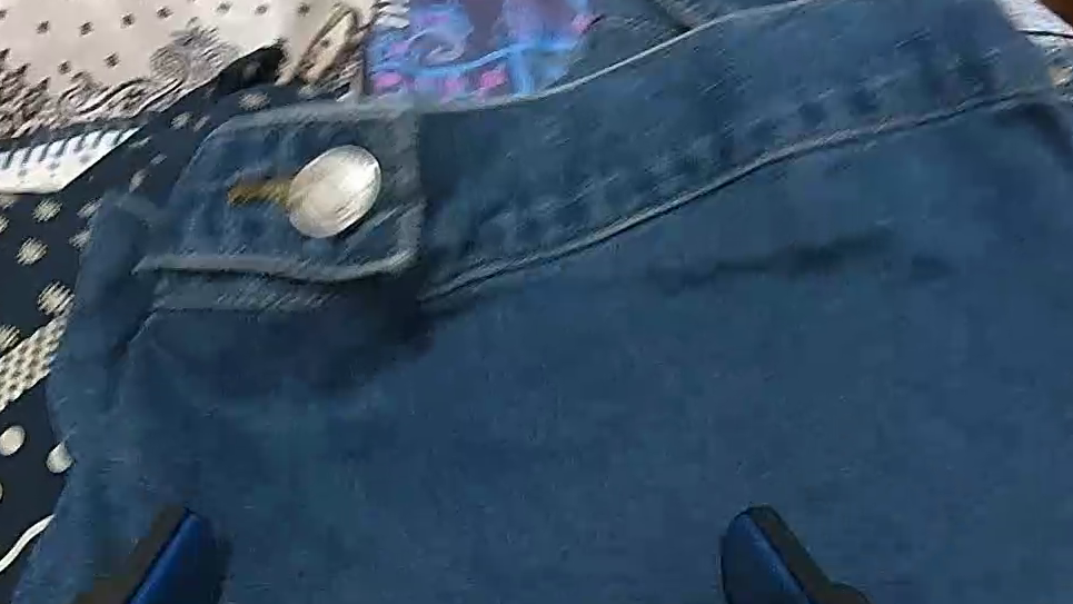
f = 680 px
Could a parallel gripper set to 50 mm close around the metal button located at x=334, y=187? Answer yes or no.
yes

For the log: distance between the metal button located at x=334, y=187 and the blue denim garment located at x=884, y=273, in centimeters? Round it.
Best guess: 12 cm.

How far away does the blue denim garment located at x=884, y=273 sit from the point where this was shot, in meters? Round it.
I'd say 0.13 m.

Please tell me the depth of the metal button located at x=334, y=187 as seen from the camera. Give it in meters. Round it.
Estimated at 0.13 m.

